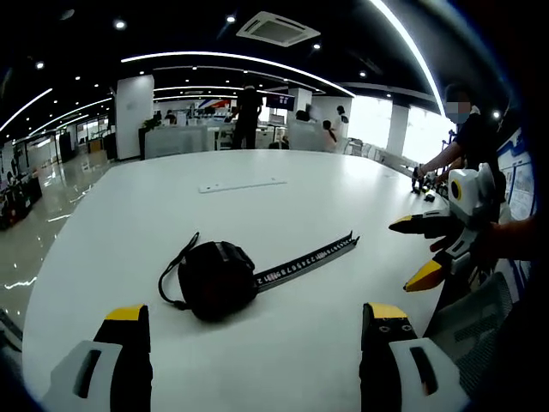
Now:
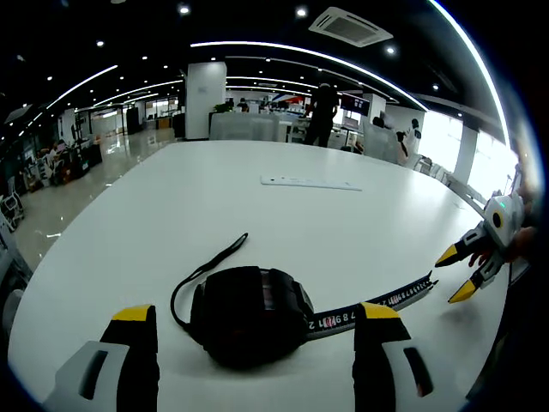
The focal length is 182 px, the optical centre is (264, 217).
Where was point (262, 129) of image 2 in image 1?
[191, 140]
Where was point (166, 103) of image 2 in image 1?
[96, 124]
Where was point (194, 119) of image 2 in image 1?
[125, 138]
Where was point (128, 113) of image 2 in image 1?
[60, 139]
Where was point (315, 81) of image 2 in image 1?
[240, 83]
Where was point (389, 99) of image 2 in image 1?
[316, 90]
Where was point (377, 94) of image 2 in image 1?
[302, 88]
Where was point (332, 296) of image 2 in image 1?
[270, 261]
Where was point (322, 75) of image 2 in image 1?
[247, 77]
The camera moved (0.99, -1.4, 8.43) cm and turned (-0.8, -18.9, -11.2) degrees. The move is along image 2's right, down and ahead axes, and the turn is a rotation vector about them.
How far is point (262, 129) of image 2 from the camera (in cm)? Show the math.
Match in image 1: (191, 140)
Lens distortion: too large to triangulate
Depth ≈ 109.2 cm
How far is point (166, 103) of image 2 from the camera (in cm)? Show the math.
Match in image 1: (96, 124)
Lens distortion: too large to triangulate
Depth ≈ 450.1 cm
